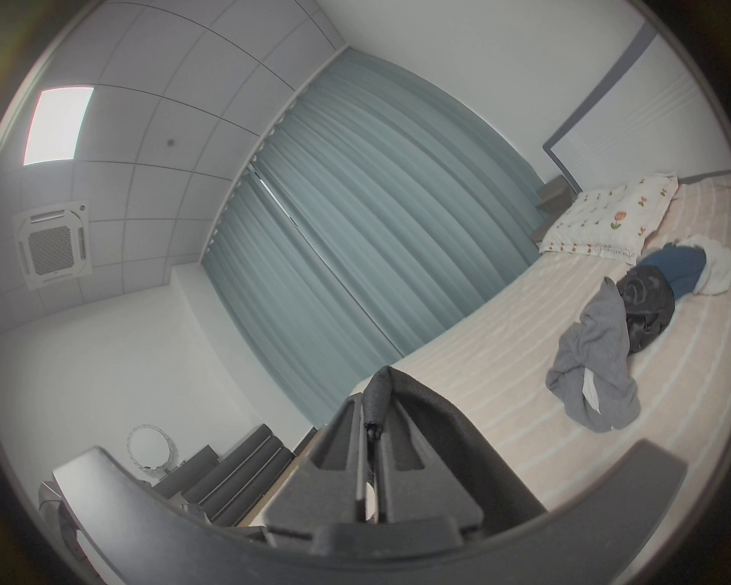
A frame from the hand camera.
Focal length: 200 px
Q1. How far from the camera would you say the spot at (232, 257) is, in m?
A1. About 2.118 m.

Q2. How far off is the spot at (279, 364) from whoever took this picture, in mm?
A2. 2163 mm or so.

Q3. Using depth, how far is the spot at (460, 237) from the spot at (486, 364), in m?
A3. Approximately 0.977 m.

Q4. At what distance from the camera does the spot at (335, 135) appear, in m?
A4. 1.413 m, roughly.

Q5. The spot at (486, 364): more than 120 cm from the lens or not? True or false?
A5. false

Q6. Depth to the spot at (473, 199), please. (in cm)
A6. Approximately 119.1 cm.

